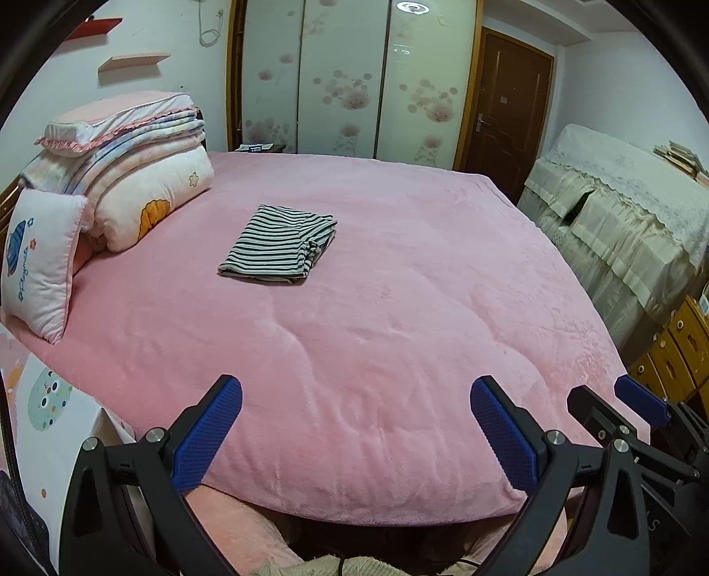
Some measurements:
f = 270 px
Compute the norm of the vector from the surface at (165, 293) to the surface at (360, 258).
~20.6 in
Looking at this photo, is the surface at (310, 370) or the surface at (360, 258) farther from where the picture was taken?
the surface at (360, 258)
What's the distance from my viewpoint to the surface at (185, 261)?
~27.1 in
Distance of the surface at (323, 202) from camera < 100 in? True or false?
true
Is the surface at (520, 146) further back in the scene than the surface at (405, 249)? True or false?
true
